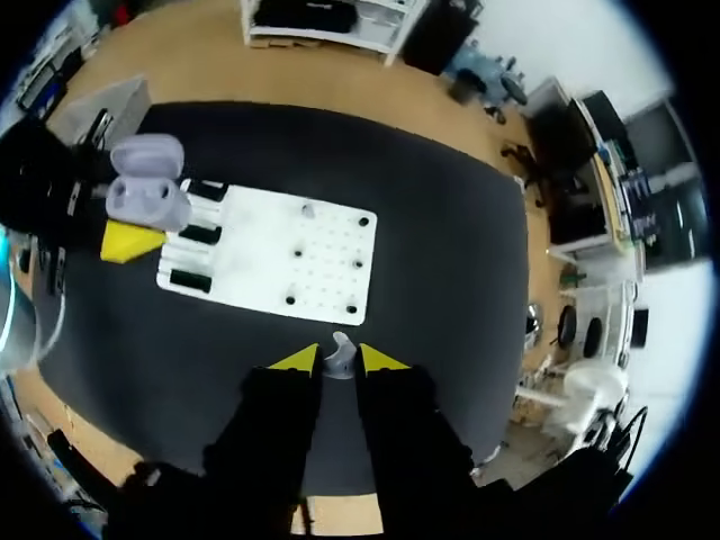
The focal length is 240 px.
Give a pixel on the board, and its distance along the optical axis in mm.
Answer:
[253,271], 292 mm

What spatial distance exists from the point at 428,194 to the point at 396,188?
5.9 centimetres

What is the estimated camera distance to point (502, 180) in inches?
16.94

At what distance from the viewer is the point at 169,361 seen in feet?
0.822

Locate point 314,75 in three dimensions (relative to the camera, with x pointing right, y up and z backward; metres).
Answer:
(-0.214, 1.246, -1.227)

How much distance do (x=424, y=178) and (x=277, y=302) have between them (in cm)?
30.7

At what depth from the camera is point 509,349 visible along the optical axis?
1.234 feet

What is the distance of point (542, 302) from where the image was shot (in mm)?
1451

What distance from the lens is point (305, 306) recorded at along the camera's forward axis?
0.301 m

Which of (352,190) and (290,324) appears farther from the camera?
(352,190)

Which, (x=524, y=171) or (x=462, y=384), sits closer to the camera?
(x=462, y=384)

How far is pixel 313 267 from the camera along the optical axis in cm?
31.0

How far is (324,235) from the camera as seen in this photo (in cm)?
31.9

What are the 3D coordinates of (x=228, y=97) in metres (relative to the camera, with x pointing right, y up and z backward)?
(-0.730, 1.025, -1.085)

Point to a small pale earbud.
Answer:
[342,350]

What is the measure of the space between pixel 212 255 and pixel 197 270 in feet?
0.096

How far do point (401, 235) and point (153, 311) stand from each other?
15.29 inches

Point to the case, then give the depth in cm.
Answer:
[147, 197], 8.0 cm

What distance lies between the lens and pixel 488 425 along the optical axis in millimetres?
347

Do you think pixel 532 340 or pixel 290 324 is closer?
pixel 290 324
